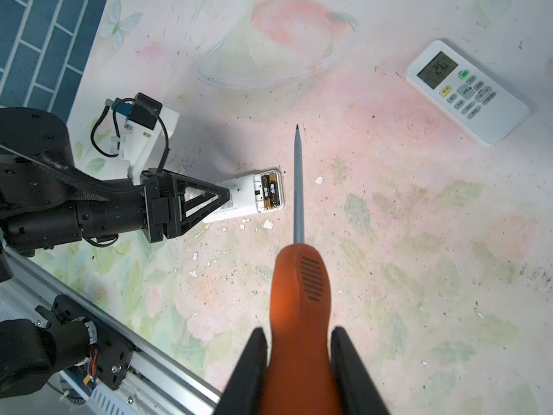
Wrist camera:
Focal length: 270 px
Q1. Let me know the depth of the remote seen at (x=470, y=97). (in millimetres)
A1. The camera is 307mm from the remote seen at (x=470, y=97).

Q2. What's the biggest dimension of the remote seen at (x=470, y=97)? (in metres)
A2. Maybe 0.129m.

